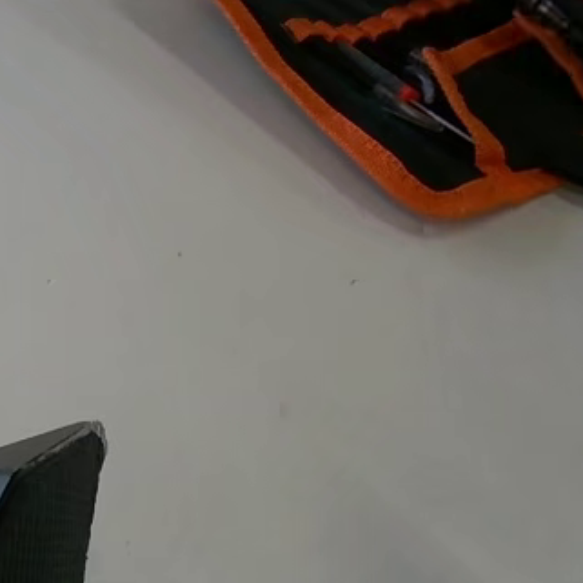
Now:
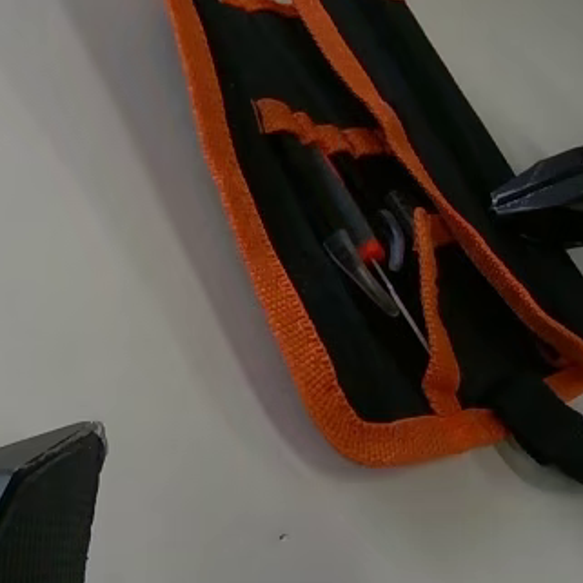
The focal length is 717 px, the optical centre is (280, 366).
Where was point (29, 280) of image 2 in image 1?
[149, 189]
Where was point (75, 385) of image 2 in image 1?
[193, 237]
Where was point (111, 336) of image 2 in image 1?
[210, 208]
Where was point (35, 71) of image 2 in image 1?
[119, 75]
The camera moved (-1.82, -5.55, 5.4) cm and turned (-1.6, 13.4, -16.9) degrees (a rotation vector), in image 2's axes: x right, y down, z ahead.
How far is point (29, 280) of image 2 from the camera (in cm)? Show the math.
Same point in image 1: (149, 189)
Lens distortion: small
With the camera's turn undone = (149, 189) rotated by (1.6, -13.4, 16.9) degrees = (32, 97)
Disparity in y = 97 - 280 = -183 px
Pixels from centre = 97 - 366 = -269 px
Depth = (focal length * move down - pixels from centre * move ahead) / disparity = (717 * (-5.55) - (-269) * 5.4) / (-183) = (-3979.35 - (-1452.6)) / (-183) = -2526.75 / (-183) = 13.8 cm
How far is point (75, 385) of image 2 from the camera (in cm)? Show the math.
Same point in image 1: (193, 237)
Lens distortion: small
With the camera's turn undone = (193, 237) rotated by (1.6, -13.4, 16.9) degrees = (64, 163)
Disparity in y = 163 - 385 = -222 px
Pixels from centre = 163 - 366 = -203 px
Depth = (focal length * move down - pixels from centre * move ahead) / disparity = (717 * (-5.55) - (-203) * 5.4) / (-222) = (-3979.35 - (-1096.2)) / (-222) = -2883.15 / (-222) = 13.0 cm
